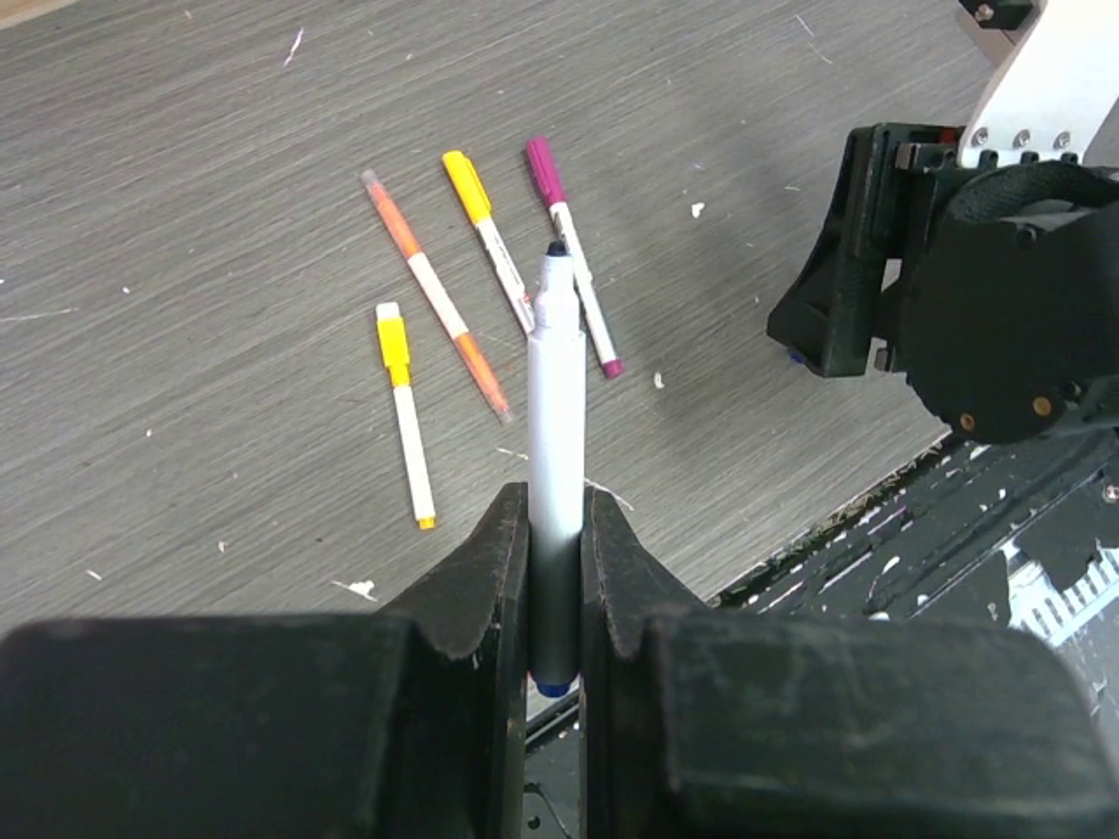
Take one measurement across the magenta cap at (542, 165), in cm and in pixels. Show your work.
Real size ≈ 3.7 cm
Endpoints: (534, 139), (555, 202)
Size in the image = √((555 - 534)² + (202 - 139)²) = 66 px
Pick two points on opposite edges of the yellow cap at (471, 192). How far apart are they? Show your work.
Real size ≈ 4.1 cm
Endpoints: (451, 150), (483, 218)
Size in the image = √((483 - 451)² + (218 - 150)²) = 75 px
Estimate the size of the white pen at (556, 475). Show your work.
Real size ≈ 7.7 cm
Endpoints: (556, 242), (556, 696)
Size in the image = 696 - 242 = 454 px
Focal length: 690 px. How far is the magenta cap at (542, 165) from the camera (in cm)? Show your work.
Depth = focal length × real size / size in the image = 690 × 3.7 / 66 = 38.7 cm
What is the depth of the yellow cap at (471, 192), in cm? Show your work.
Depth = focal length × real size / size in the image = 690 × 4.1 / 75 = 37.7 cm
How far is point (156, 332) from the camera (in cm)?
33.5
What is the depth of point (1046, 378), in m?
0.156
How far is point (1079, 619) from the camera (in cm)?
40.5
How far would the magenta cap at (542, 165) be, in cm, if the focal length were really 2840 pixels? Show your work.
Depth = focal length × real size / size in the image = 2840 × 3.7 / 66 = 159.2 cm
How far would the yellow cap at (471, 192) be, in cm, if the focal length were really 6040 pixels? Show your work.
Depth = focal length × real size / size in the image = 6040 × 4.1 / 75 = 330.2 cm
